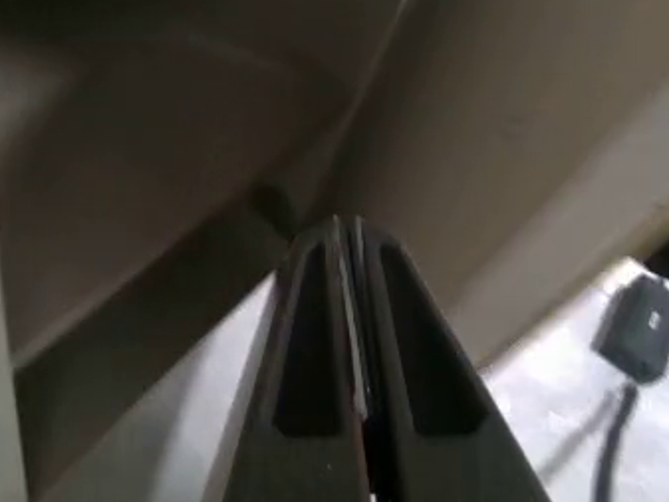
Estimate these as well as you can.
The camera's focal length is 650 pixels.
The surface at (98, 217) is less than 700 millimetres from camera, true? Yes.
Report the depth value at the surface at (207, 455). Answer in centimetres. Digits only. 75.4
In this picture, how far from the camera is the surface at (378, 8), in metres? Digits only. 0.512
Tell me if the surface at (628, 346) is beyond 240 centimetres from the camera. No.
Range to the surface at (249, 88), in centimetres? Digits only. 54.3
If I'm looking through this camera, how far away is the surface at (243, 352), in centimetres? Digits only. 84.6
